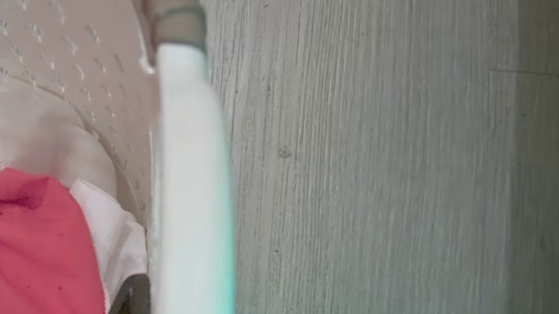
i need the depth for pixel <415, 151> 0.230 m.
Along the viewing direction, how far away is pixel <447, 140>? 0.233 m.
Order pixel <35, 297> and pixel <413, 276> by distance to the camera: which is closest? Pixel <35, 297>.
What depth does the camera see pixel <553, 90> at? 0.243 m.
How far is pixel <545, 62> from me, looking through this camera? 0.246 m.
